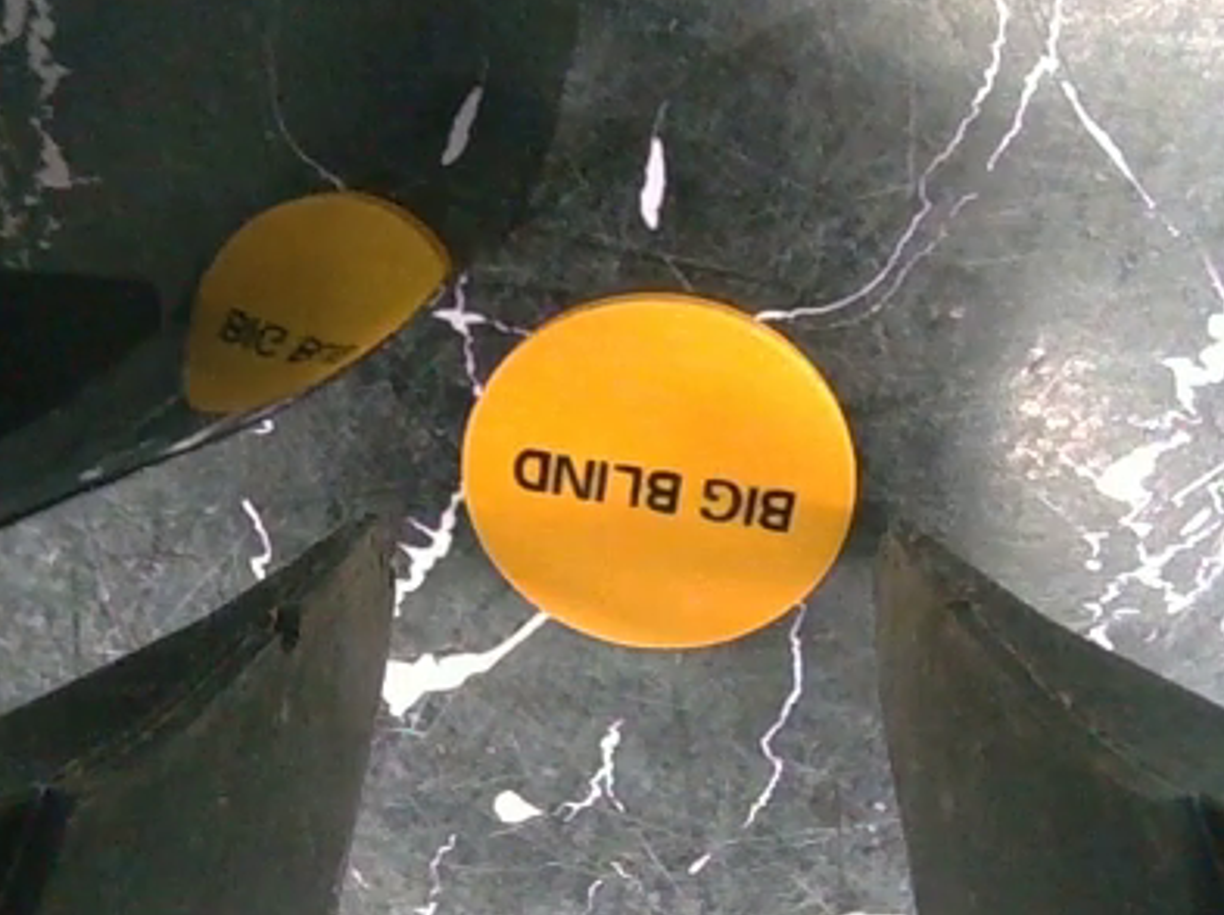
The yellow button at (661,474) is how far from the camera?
14.9 cm, roughly.
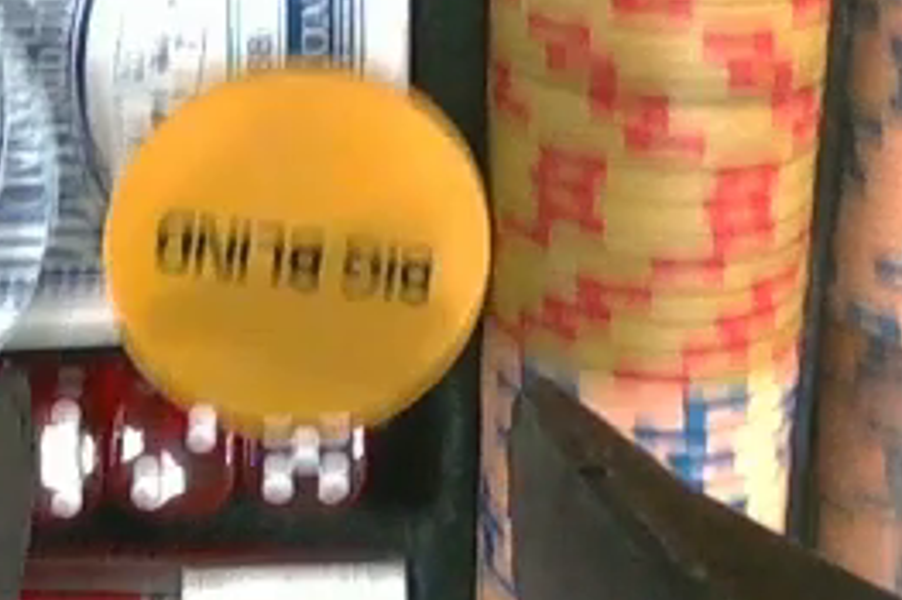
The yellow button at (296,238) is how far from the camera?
15.5 cm, roughly.
